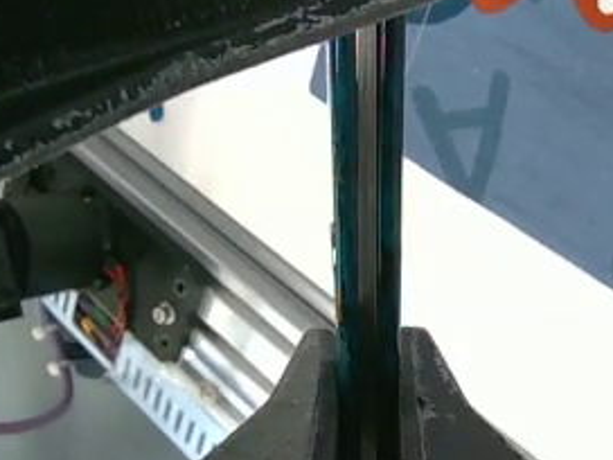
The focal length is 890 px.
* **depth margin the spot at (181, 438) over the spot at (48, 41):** 19.1 inches
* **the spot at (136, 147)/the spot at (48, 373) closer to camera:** The spot at (136, 147)
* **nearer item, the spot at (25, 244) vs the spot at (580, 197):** The spot at (580, 197)
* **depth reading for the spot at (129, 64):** 3.0 inches
